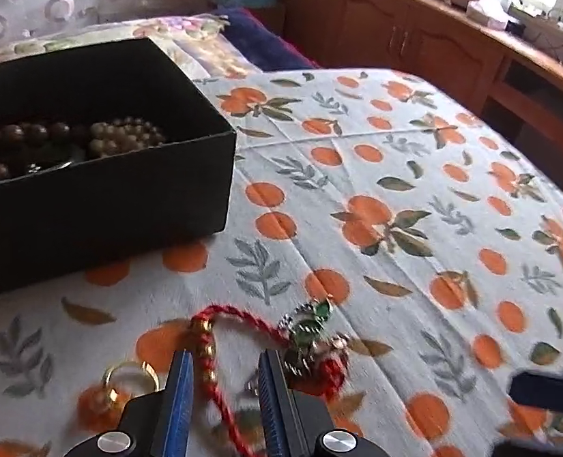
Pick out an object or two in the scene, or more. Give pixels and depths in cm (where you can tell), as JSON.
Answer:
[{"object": "wooden cabinet", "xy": [432, 33], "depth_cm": 125.7}, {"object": "gold ring", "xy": [129, 377]}, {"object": "red cord bracelet", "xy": [228, 408]}, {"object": "black box", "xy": [84, 176], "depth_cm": 13.6}]

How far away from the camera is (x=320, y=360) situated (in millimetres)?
155

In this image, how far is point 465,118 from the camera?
38.1 cm

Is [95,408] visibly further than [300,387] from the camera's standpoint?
No

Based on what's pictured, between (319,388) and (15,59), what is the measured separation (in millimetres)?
234

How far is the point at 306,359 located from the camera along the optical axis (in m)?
0.155

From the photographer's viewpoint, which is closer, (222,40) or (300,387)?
(300,387)

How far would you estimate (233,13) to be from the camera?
1.327 meters

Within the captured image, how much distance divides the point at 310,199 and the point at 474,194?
5.23 inches

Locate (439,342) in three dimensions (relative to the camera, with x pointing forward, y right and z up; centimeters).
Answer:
(18.1, 7.4, -5.1)

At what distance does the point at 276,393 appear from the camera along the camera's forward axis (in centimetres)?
9.4

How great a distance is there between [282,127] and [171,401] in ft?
0.742

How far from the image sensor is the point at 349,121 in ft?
1.028

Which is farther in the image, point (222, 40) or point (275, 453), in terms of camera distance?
point (222, 40)

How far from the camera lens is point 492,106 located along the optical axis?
120.9 centimetres

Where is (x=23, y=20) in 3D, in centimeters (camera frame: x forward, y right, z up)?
(150.0, -114.7, 100.2)

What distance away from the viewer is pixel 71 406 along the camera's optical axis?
12.6cm

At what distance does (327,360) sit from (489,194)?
204 millimetres
